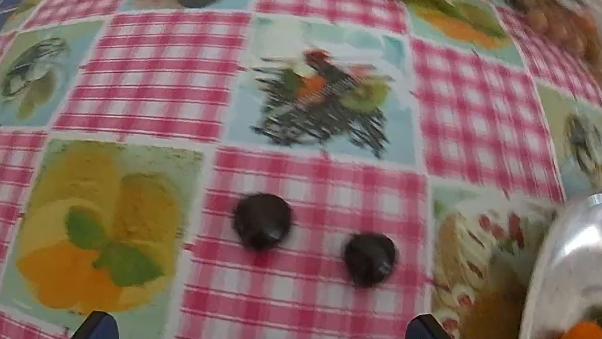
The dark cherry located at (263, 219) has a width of 27 millimetres.
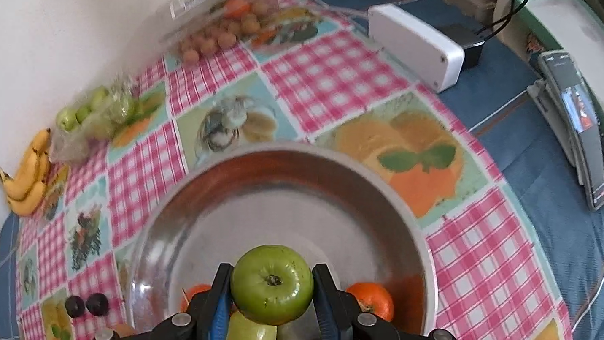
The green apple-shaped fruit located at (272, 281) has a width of 34 millimetres.
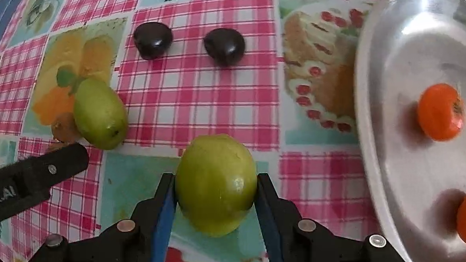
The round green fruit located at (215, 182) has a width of 38 millimetres.
